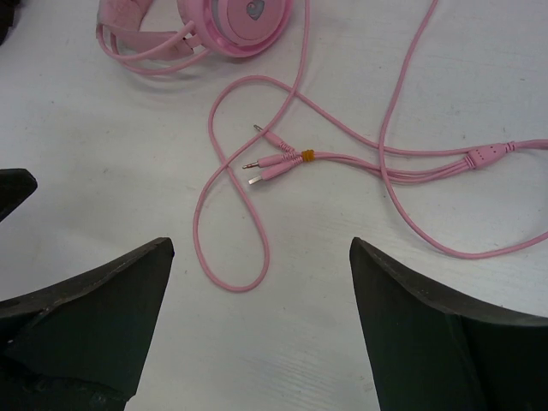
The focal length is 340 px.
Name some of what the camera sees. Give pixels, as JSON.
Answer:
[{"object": "loose pink cable", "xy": [484, 154]}]

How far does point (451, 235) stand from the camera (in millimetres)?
261

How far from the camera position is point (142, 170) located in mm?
341

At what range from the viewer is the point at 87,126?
0.371 meters

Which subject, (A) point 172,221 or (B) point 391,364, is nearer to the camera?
(B) point 391,364

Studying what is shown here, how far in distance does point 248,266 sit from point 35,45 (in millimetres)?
400

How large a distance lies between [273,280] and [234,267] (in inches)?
1.47

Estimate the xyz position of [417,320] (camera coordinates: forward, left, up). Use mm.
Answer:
(85, -37, -28)

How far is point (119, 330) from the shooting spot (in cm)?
10.1

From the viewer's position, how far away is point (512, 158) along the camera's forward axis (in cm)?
26.4

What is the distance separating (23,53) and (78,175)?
0.672 feet

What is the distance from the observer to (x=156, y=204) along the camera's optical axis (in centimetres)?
32.8

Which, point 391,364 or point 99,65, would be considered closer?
point 391,364

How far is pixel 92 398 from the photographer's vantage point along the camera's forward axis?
87 mm

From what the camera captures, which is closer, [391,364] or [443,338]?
[443,338]

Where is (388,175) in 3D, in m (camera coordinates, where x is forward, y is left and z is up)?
(0.283, -0.096, 0.029)

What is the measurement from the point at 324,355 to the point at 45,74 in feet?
1.466

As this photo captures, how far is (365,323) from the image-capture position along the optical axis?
13.0 centimetres
